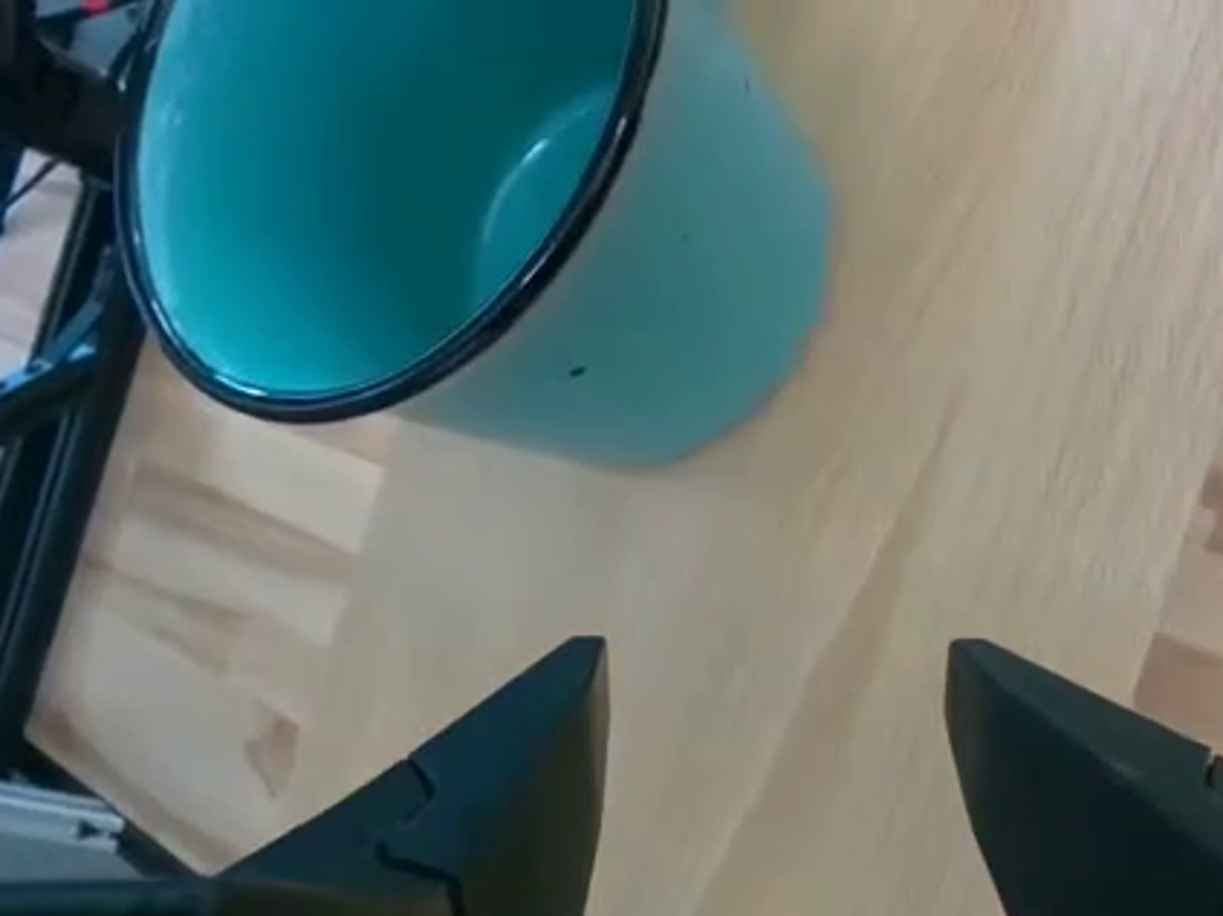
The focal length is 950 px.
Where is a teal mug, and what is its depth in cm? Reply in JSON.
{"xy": [475, 197], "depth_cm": 23.4}
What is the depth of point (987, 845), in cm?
9.7
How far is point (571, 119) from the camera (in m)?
0.233
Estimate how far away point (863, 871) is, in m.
0.191
